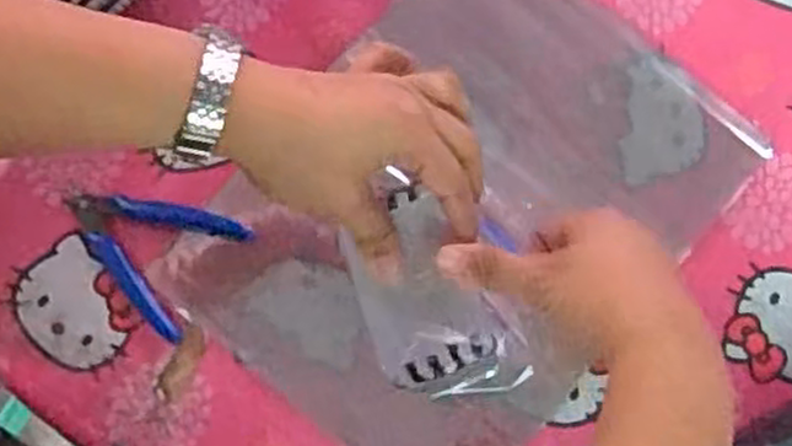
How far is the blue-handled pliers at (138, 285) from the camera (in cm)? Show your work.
Opposite edges: (67, 200), (252, 235)
Physical size parallel to the image plane ≈ 12.1 cm
Size in pixels = √((252 - 67)² + (235 - 200)²) = 188 px
Focal length ≈ 930 px
Distance from the camera = focal length × physical size / size in pixels = 930 × 12.1 / 188 = 59.9 cm
